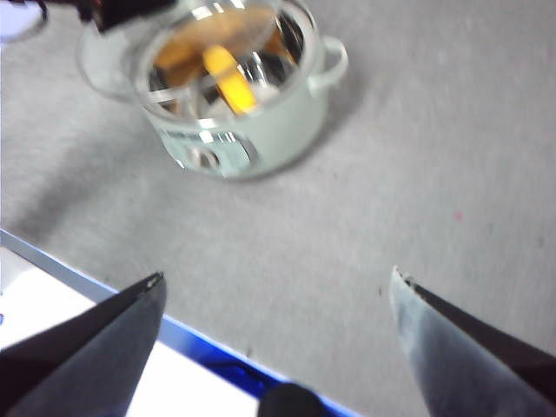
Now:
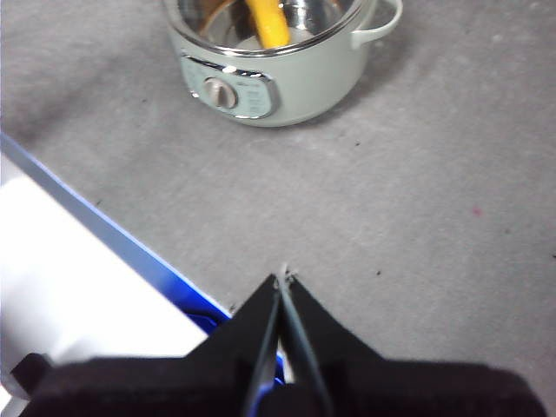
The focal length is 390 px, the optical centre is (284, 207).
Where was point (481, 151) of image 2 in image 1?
[449, 160]
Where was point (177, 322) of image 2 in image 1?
[199, 379]
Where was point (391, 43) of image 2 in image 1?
[346, 80]
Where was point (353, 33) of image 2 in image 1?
[309, 79]
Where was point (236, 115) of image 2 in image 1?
[220, 174]
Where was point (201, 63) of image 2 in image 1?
[180, 136]
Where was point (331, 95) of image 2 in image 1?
[302, 138]
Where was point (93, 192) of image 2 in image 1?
[100, 270]
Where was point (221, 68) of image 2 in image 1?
[198, 136]
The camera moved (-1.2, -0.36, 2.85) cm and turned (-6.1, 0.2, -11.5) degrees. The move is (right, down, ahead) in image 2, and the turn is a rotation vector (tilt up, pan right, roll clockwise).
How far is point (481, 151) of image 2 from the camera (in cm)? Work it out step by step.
In image 1: (449, 160)
Lens distortion: small
Without the rotation = (449, 160) rotated by (6.1, -0.2, 11.5) degrees = (460, 152)
Shift in x = 460 - 481 = -21 px
Pixels from centre = 460 - 284 = 176 px
Depth = (focal length * move right - pixels from centre * move ahead) / shift = (390 * (-1.2) - 176 * 2.85) / (-21) = (-468 - 501.6) / (-21) = -969.6 / (-21) = 46.2 cm
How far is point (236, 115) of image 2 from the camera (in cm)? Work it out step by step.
In image 1: (220, 174)
Lens distortion: small
Without the rotation = (220, 174) rotated by (6.1, -0.2, 11.5) degrees = (230, 119)
Shift in x = 230 - 236 = -6 px, too small to triangulate
Depth by eye ≈ 46.5 cm
